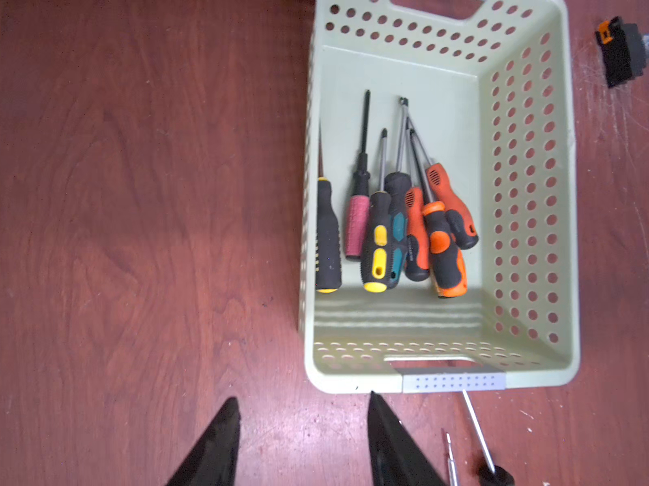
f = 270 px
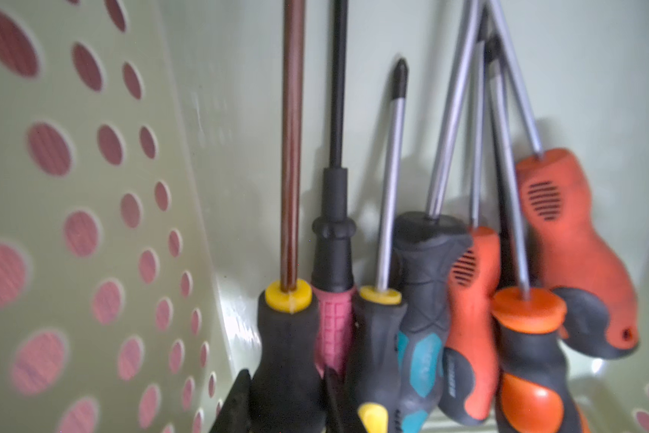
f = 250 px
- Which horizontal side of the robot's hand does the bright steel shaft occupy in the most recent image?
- Right
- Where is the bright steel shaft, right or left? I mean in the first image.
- Right
